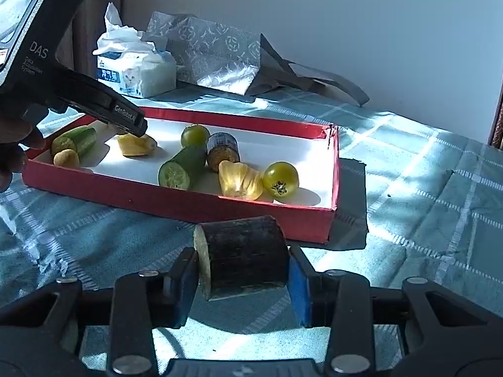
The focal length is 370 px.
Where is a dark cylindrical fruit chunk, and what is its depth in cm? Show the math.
Position in the image: (243, 256)
Opposite edges: (236, 220), (248, 293)
Size in the image = sqrt((248 - 236)**2 + (293 - 220)**2) = 74 px
Real size ~ 2.8 cm
Distance from the camera = focal length * real size / size in the image = 370 * 2.8 / 74 = 14.0 cm
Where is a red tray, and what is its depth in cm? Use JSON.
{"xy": [301, 222], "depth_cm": 29.3}
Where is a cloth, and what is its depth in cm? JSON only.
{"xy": [498, 227], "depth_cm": 32.7}
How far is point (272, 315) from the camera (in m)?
0.230
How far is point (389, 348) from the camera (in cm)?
19.3
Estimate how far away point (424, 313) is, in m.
0.070
